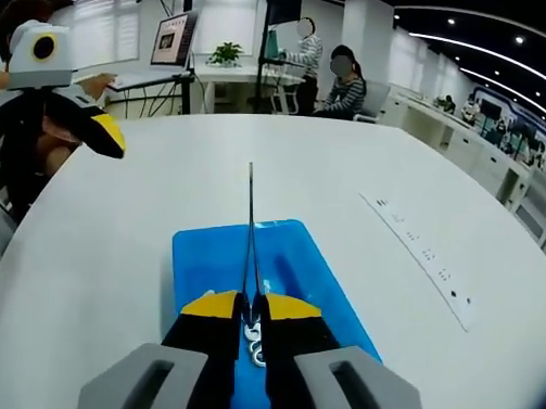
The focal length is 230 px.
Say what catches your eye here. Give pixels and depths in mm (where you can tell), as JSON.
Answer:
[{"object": "tweezers", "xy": [250, 230]}, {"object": "container", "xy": [220, 263], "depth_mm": 216}]

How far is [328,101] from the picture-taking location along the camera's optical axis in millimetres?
1821

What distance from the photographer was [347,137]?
24.64 inches

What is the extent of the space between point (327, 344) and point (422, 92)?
623.2 cm

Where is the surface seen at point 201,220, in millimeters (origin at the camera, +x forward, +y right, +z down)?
(275, -89, 21)

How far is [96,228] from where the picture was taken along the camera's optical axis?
8.91 inches

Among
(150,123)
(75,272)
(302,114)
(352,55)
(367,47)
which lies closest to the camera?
(75,272)

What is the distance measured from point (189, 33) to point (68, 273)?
0.78 m

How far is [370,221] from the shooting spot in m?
0.32

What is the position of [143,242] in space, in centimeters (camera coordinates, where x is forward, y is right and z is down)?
(23.0, -14.6, 4.6)

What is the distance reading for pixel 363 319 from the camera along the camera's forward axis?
0.19m

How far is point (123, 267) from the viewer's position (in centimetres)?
19.7

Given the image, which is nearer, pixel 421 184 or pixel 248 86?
pixel 421 184

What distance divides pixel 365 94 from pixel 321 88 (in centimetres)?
227.7

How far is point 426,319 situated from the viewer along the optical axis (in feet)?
0.62

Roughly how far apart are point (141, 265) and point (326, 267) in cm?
18.1

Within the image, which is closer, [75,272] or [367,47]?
[75,272]

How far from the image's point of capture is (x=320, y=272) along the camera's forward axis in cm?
18.2
